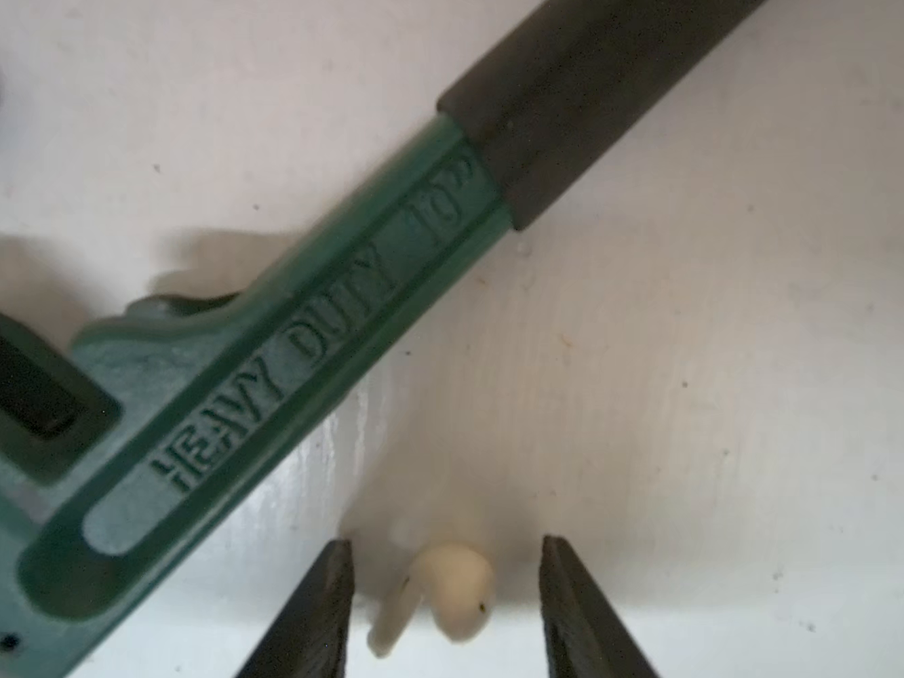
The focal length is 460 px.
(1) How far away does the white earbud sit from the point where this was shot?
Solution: ~9.2 centimetres.
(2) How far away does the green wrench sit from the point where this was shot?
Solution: ~6.7 centimetres.
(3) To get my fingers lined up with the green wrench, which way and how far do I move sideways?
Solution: Left by 6.4 centimetres.
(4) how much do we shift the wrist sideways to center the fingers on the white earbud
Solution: Right by 0.2 centimetres.
